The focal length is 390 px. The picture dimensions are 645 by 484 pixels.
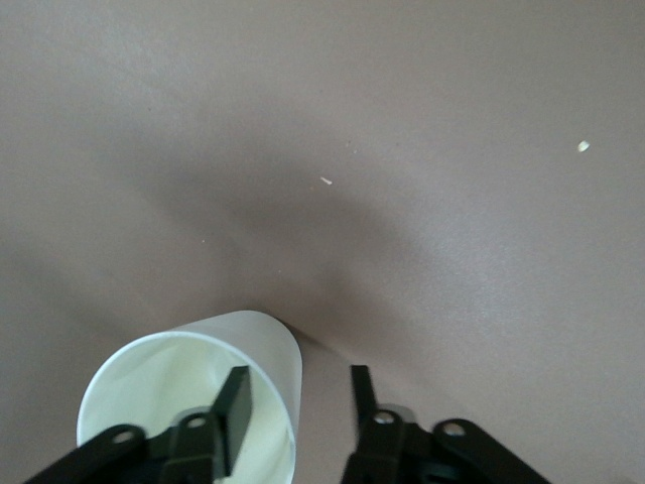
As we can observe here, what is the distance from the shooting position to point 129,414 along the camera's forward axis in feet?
0.491

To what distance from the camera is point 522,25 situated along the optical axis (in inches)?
7.28

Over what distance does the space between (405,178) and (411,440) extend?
0.122 m

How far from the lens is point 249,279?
0.203m

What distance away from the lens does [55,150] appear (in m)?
0.211

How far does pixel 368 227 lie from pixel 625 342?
0.136m

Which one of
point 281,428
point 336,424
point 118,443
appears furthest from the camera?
point 336,424

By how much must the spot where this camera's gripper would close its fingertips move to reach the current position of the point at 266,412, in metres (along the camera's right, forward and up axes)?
(-0.018, 0.028, -0.024)

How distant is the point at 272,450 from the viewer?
0.545ft

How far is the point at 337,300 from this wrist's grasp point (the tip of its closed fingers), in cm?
5.0

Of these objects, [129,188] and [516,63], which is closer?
[516,63]

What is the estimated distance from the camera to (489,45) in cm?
18.7

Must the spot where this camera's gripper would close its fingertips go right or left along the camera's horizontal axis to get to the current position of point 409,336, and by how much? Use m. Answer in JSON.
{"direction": "right", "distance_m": 0.053}

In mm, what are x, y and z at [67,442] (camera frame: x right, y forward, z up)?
(-145, 218, -112)

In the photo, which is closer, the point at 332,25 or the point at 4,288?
the point at 332,25

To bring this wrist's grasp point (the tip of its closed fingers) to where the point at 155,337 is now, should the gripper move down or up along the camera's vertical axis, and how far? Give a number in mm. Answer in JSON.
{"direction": "up", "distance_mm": 26}

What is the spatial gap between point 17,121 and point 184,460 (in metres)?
0.217

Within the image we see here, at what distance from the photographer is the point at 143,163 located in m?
0.206

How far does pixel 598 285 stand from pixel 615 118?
0.262ft

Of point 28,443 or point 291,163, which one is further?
point 28,443

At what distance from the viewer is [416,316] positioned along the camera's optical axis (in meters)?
0.196

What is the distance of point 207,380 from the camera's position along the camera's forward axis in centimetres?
19.8

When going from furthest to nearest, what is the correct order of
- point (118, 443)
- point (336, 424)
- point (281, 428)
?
point (336, 424) > point (281, 428) > point (118, 443)

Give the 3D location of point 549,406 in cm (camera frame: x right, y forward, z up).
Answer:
(11.1, 19.1, -8.1)

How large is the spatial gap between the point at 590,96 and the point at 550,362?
0.129 m

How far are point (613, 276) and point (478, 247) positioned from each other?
6.5 cm

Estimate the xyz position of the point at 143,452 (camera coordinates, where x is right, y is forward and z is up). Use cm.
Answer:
(-5.0, 10.7, -5.8)
